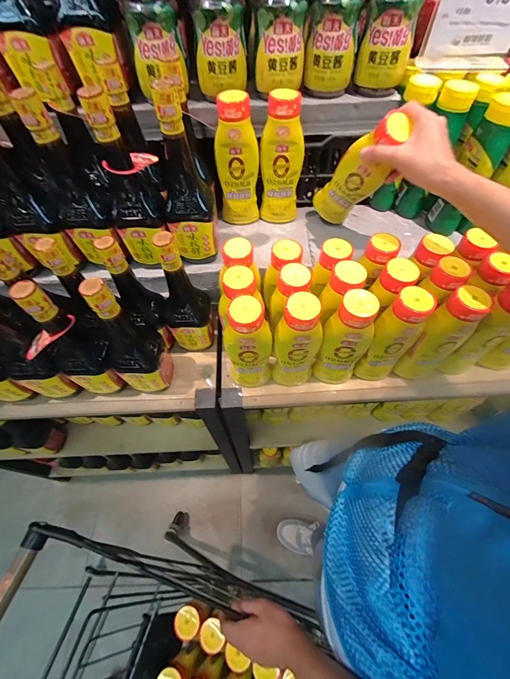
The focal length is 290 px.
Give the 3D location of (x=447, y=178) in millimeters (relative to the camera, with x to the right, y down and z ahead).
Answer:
(257, -215, 391)

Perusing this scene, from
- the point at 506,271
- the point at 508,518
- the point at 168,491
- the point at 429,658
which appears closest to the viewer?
the point at 508,518

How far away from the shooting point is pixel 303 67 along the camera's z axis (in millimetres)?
490

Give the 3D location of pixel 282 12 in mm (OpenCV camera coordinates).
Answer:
(40, -482, 432)

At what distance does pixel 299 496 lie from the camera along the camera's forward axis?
48.66 inches

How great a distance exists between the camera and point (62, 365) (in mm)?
493

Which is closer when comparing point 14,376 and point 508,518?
point 508,518

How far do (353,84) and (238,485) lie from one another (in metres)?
1.342

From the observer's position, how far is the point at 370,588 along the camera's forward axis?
352 mm

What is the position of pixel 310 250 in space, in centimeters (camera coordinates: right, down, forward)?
(11.2, -18.2, 59.8)

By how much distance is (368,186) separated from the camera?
1.658ft

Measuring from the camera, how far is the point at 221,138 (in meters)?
0.504

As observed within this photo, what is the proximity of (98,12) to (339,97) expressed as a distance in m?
0.395

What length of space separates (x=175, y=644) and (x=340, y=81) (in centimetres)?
110.7

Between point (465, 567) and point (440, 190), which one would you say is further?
point (440, 190)

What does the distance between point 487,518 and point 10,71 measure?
85.5cm

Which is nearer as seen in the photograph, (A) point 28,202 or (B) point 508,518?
(B) point 508,518

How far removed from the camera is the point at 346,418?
0.914 m

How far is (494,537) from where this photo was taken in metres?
0.232

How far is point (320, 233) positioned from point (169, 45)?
1.279ft

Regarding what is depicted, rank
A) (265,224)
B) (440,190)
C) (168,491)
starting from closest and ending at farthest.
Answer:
(440,190), (265,224), (168,491)

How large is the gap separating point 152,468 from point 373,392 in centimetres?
91.0

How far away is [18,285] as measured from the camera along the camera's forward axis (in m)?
0.380
